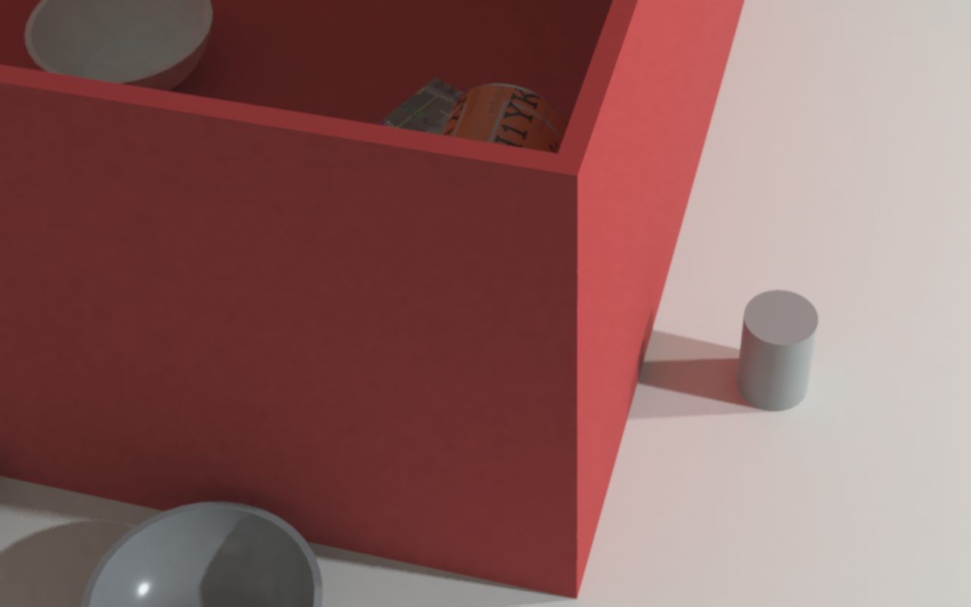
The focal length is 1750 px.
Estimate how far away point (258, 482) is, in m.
0.66
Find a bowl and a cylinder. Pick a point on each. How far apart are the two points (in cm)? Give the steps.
Bowl: pixel (120, 39), depth ≈ 87.8 cm
Cylinder: pixel (776, 350), depth ≈ 68.5 cm
Gap across the image ≈ 33.4 cm
Depth gap = 87.8 - 68.5 = 19.3 cm
Straight-line distance = √(gap across the image² + depth gap²) = √(33.4² + 19.3²) = 38.6 cm
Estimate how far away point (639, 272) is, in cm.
66.7
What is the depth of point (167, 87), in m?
0.83
